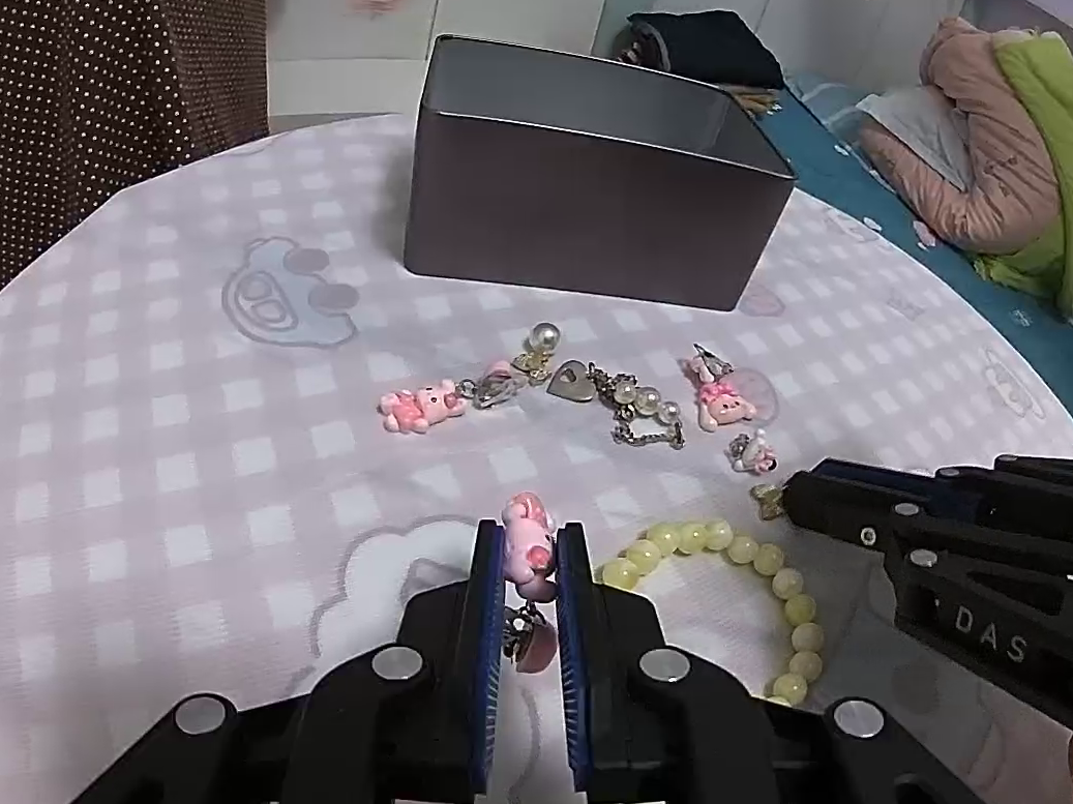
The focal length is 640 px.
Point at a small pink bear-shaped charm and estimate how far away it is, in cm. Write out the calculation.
Location: (410, 413)
Endpoints: (384, 418), (464, 399)
Span in pixels = sqrt((464 - 384)**2 + (418 - 399)**2) = 82 px
Physical span ~ 2.5 cm
Distance = focal length * physical span / span in pixels = 640 * 2.5 / 82 = 19.5 cm
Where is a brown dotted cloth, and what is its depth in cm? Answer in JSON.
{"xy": [53, 91], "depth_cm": 41.1}
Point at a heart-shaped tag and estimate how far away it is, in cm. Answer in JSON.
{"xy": [570, 381], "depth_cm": 21.7}
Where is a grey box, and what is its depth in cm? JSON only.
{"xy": [559, 171], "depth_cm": 21.1}
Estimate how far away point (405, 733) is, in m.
0.070
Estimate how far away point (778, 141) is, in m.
1.210
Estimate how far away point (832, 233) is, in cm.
34.5
